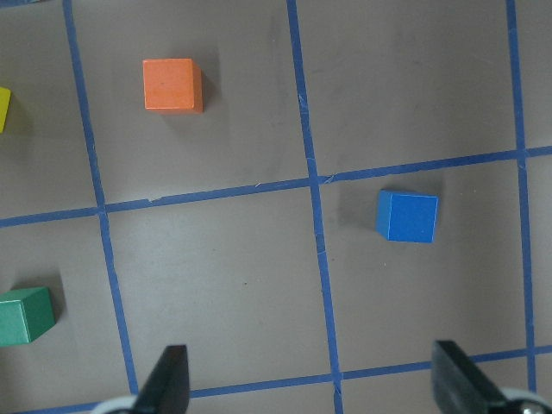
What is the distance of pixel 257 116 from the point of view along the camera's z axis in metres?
0.444

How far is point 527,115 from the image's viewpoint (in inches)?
17.42

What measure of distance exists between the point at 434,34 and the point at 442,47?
17 mm

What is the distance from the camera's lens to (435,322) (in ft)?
1.551

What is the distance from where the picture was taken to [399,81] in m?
0.439

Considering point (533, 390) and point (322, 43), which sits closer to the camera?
point (322, 43)

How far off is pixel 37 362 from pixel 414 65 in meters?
0.557

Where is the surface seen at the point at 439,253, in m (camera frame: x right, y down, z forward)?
(0.186, 0.053, 0.462)

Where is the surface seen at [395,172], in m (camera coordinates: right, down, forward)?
(0.132, -0.038, 0.451)

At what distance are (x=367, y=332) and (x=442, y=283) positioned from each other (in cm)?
10.5

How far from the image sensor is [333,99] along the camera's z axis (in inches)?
17.38

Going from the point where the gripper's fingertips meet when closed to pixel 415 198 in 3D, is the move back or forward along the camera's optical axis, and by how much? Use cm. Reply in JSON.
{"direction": "forward", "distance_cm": 24.4}

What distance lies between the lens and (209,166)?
1.480ft

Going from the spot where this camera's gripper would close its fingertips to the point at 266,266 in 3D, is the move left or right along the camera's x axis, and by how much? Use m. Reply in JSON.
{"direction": "left", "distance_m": 0.025}

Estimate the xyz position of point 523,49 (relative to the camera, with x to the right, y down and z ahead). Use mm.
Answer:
(267, -171, 434)

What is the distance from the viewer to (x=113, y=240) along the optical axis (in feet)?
1.514

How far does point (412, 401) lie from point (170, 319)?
30.8 cm

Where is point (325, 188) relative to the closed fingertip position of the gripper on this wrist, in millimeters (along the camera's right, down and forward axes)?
(42, -79, 293)

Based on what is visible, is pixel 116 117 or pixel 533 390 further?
pixel 533 390

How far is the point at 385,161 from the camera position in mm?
450

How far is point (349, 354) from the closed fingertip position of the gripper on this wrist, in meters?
0.347

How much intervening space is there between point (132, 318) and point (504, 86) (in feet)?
1.631

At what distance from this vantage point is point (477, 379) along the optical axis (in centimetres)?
11.5

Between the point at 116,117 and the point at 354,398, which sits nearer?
the point at 116,117

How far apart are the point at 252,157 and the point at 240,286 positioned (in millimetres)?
151
